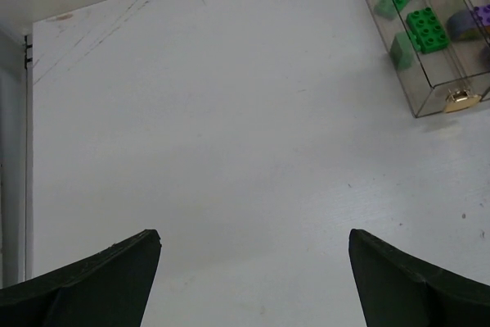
From the middle of the image, which direction, right or left, should a sideways sweep go so that it reaches the border having never met the brass latch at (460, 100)?
left

The brass latch never gets reached by a sideways scan starting at the image centre if the scan goes which way, left or right?
left

Which way should the gripper move sideways to back away from the green lego at (422, 20), left or right, from the camera's view?
left

With pixel columns counted from the left edge, is the centre column minus the green lego at (422, 20)'s column negative or positive?
negative

